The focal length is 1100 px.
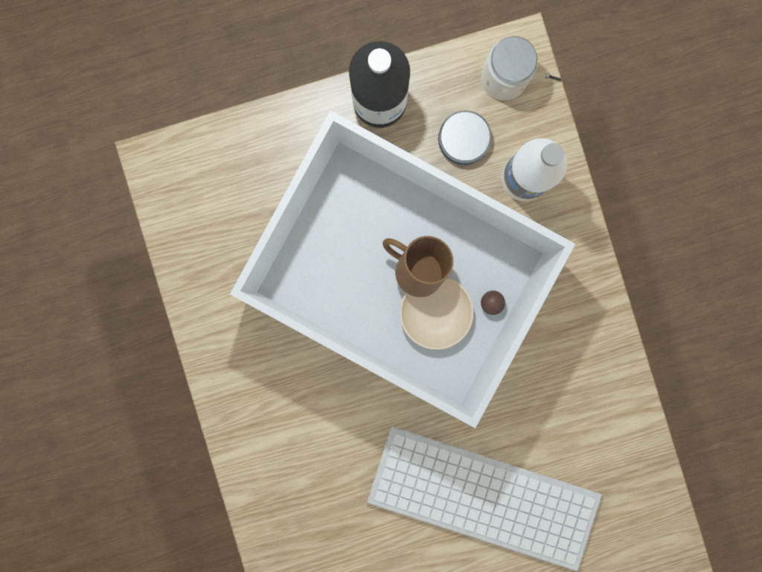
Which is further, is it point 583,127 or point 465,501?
point 583,127

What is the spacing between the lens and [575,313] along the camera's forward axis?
1799 mm

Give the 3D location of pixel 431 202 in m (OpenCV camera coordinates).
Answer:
(0.082, -0.135, 1.798)

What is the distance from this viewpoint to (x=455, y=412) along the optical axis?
1.578 meters

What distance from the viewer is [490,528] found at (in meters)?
1.779

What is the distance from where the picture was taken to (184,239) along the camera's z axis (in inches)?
70.89

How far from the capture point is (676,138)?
273.3 centimetres

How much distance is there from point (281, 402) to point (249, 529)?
213 mm

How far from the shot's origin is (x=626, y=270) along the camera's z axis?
107.44 inches

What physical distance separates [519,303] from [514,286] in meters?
0.060

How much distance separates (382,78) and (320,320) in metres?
0.449

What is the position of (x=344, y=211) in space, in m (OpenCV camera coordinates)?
(-0.060, -0.121, 1.798)

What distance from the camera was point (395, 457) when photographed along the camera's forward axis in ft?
5.849

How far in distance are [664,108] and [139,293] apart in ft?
4.517

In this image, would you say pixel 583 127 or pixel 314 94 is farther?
pixel 583 127

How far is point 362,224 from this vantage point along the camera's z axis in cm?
179.8

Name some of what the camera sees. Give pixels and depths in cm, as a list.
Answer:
- bowl [437,316]: 179.2 cm
- ball [492,302]: 175.7 cm
